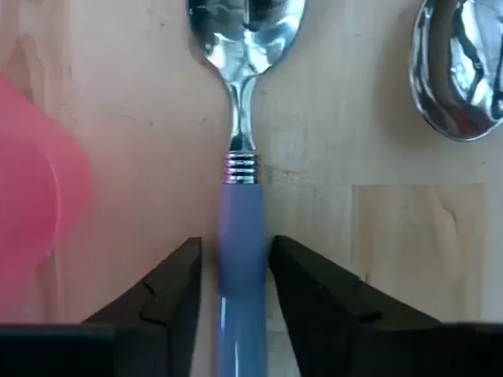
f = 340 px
Are the gripper fingertips closer than 42 millimetres to the steel-bowled spoon @ <243, 29>? Yes or no?
No.

